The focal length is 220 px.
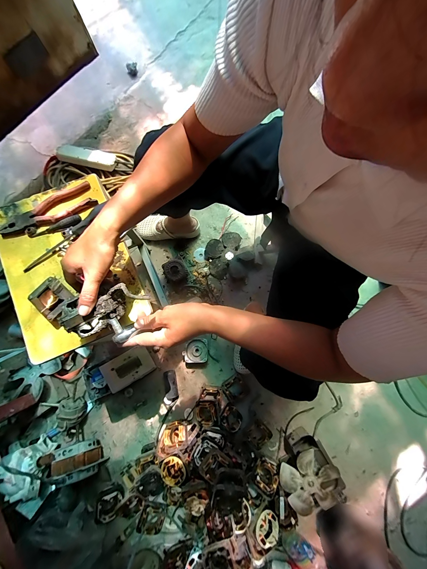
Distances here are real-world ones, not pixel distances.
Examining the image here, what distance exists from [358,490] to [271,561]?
358 mm

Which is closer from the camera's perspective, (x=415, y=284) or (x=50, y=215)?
(x=415, y=284)

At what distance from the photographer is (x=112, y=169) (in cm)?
92.3

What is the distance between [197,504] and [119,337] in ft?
2.06

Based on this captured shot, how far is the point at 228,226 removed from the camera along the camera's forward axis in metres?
0.91

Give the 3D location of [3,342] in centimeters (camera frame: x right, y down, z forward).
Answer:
(-81.1, 22.6, 84.8)

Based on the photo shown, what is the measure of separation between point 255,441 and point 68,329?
2.439 ft

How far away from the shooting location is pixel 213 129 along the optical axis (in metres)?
0.30

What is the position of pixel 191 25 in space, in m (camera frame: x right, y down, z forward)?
(-0.108, -1.294, 1.100)

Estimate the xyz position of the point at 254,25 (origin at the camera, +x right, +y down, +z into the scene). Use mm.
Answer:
(35, -223, 189)

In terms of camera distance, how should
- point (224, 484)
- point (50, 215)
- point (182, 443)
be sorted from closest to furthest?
1. point (50, 215)
2. point (224, 484)
3. point (182, 443)

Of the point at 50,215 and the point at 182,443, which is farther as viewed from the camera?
the point at 182,443

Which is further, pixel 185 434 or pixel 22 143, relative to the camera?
pixel 22 143

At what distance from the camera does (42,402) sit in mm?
740

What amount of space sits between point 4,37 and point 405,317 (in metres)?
1.20

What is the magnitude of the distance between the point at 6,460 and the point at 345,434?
3.522ft

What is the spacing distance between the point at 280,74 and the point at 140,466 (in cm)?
98.9

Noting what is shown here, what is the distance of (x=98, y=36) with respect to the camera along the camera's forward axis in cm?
111.8

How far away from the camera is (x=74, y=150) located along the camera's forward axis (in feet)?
3.01

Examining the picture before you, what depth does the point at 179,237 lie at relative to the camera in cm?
88.4

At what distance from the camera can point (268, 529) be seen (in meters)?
0.65

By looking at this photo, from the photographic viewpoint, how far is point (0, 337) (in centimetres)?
84.8

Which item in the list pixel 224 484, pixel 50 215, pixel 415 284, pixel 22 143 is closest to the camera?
pixel 415 284
